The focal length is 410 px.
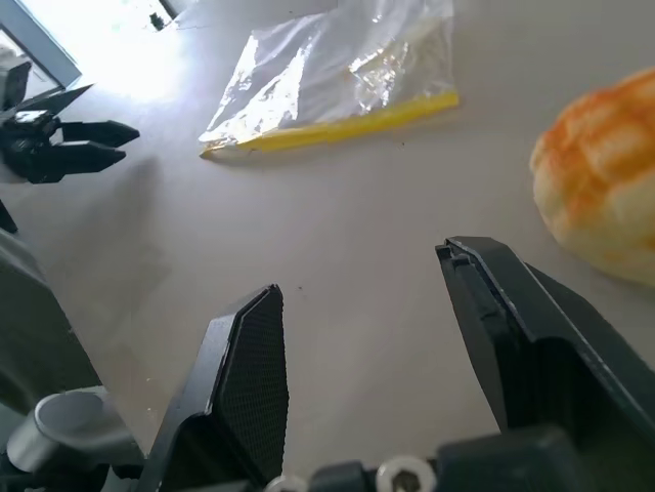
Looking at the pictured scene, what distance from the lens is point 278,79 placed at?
37.4 cm

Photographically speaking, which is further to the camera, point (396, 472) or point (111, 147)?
point (111, 147)

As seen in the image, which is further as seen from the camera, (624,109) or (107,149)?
(107,149)

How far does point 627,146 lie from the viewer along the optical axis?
122 millimetres

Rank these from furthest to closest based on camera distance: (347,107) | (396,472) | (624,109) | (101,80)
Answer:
(101,80) → (347,107) → (624,109) → (396,472)

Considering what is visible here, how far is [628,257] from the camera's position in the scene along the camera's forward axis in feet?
0.43

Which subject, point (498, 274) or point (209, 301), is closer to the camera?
point (498, 274)

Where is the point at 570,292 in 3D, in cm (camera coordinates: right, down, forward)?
(4.1, 0.8, 6.6)

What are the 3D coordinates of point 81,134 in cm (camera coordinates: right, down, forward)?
(-23.2, -10.6, 38.5)

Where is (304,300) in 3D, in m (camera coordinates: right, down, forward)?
(-0.009, 0.028, 0.206)

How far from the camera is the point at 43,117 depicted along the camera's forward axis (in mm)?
367

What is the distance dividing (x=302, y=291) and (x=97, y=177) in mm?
270

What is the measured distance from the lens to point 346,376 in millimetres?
169

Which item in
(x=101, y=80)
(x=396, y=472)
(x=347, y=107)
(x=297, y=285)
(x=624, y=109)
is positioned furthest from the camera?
(x=101, y=80)

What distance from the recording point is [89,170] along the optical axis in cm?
36.9

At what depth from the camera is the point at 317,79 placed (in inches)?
13.60

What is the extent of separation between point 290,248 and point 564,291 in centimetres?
17.9

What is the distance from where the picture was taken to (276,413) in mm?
81

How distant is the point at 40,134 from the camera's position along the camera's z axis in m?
0.36

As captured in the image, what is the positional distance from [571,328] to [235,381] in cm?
5.4

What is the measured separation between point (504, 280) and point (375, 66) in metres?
0.29

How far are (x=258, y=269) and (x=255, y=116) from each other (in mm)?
173

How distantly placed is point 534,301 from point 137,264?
0.26 metres
